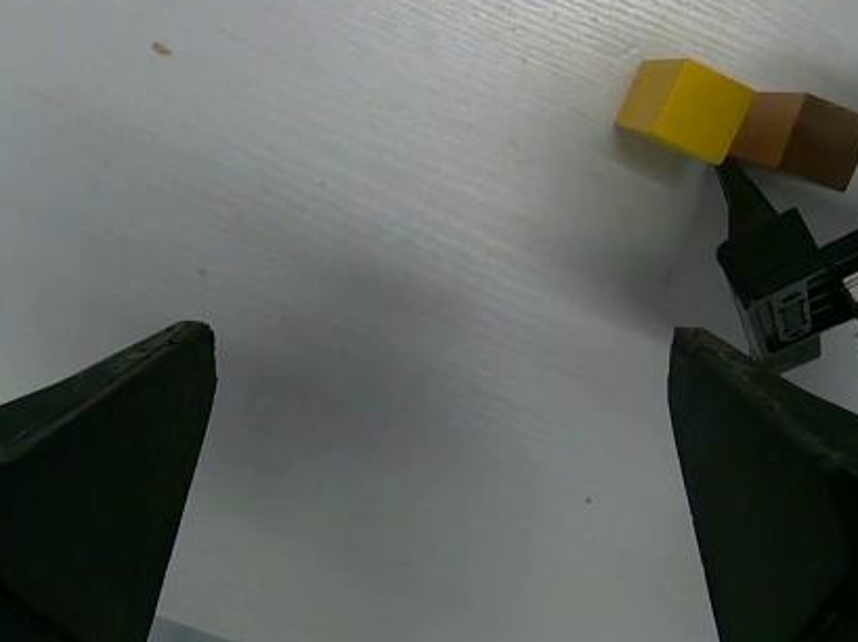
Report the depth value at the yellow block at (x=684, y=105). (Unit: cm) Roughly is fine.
~25 cm

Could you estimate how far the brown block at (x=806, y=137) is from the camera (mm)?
~229 mm

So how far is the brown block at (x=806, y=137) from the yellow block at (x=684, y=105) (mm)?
~36 mm

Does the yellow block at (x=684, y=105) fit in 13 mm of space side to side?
no

